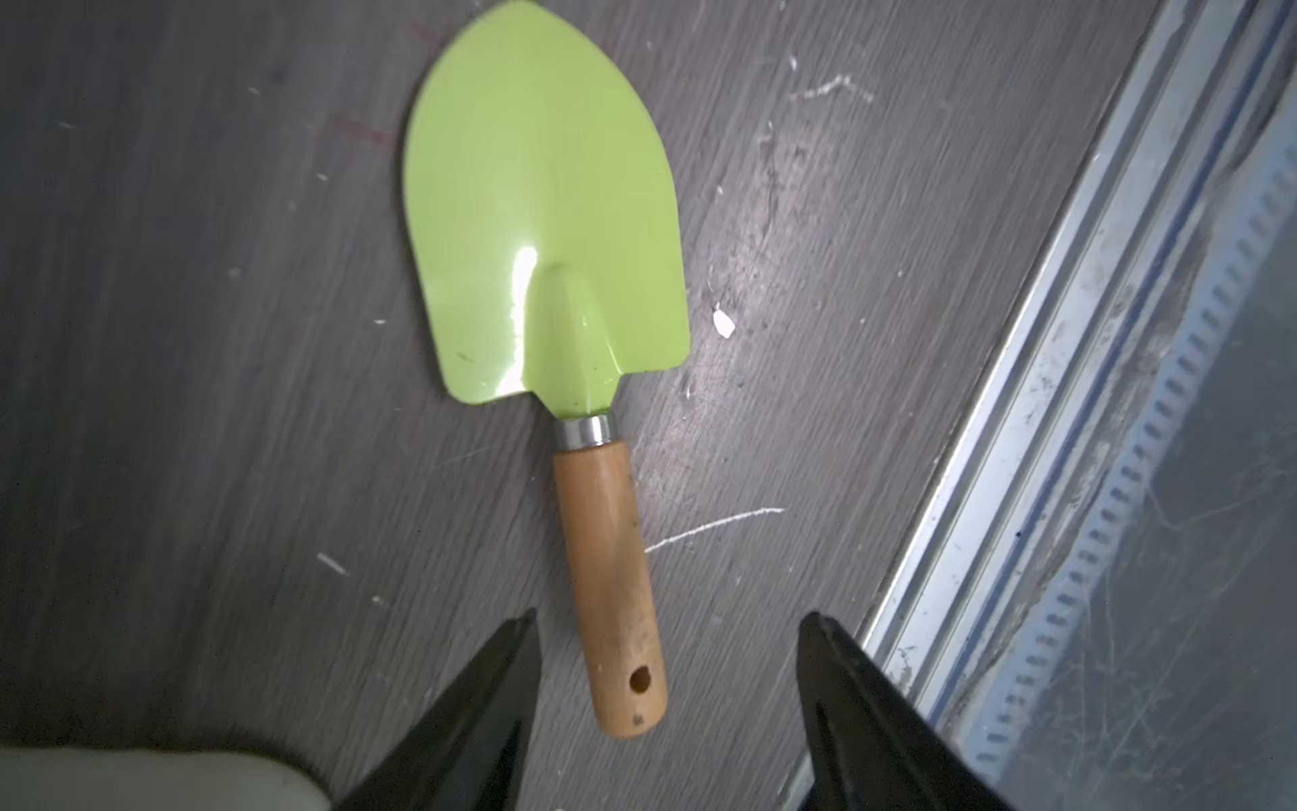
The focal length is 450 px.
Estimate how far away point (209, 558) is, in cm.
12.3
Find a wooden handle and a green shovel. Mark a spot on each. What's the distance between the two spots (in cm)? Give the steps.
Wooden handle: pixel (592, 474), depth ≈ 12.6 cm
Green shovel: pixel (538, 173), depth ≈ 11.9 cm
Offset in the image plane ≈ 7.7 cm
Depth offset = 12.6 - 11.9 = 0.7 cm
Total distance = sqrt(offset in the image plane^2 + depth offset^2) = sqrt(7.7^2 + 0.7^2) = 7.7 cm
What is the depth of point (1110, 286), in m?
0.20
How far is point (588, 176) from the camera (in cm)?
12.1
